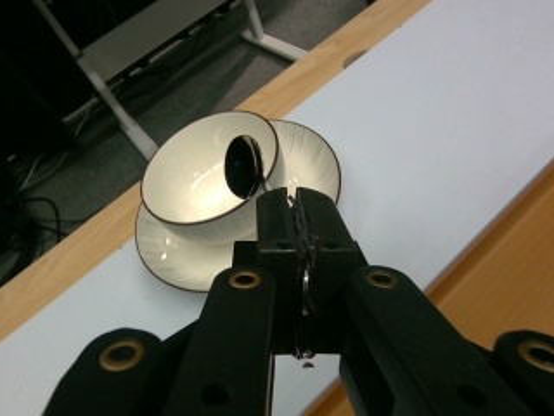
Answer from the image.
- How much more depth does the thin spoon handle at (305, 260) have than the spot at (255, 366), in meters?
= 0.031
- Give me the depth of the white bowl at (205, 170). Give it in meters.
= 0.325
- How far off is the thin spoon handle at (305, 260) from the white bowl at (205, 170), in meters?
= 0.253
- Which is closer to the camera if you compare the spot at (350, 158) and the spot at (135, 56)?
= spot at (350, 158)
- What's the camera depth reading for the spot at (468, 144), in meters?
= 0.314
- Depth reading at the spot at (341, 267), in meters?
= 0.082
